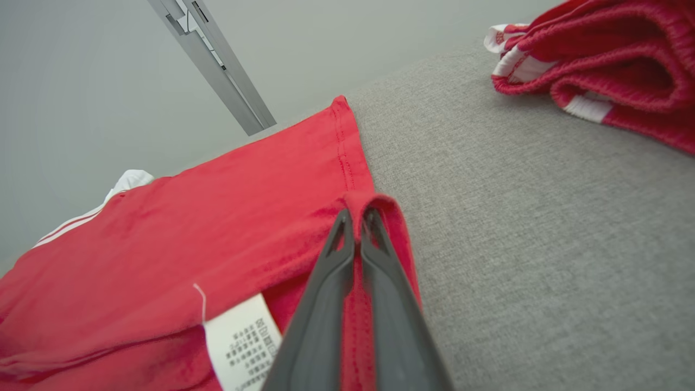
**Question:** distance from camera to pixel (x=424, y=43)?
1: 14.2cm
2: 107.9cm
3: 27.9cm
4: 54.9cm
**Answer:** 4

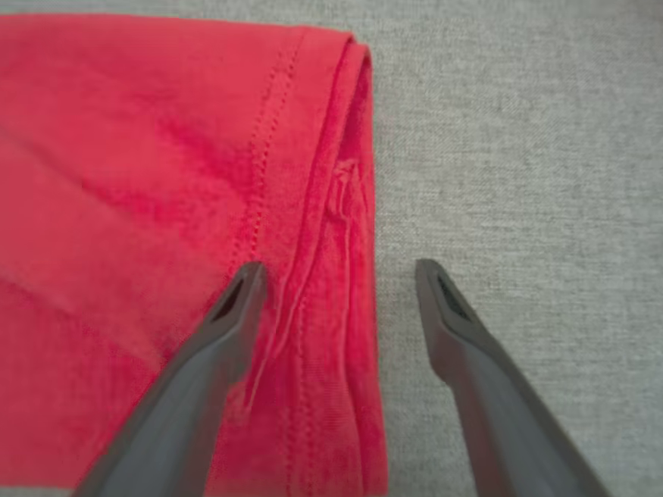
**Question:** distance from camera to pixel (x=343, y=76)?
1: 18.7cm
2: 6.2cm
3: 10.8cm
**Answer:** 3

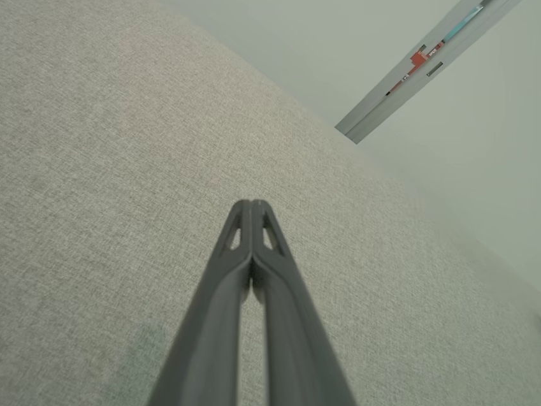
**Question:** distance from camera to pixel (x=341, y=256)?
1: 47.6cm
2: 26.5cm
**Answer:** 2

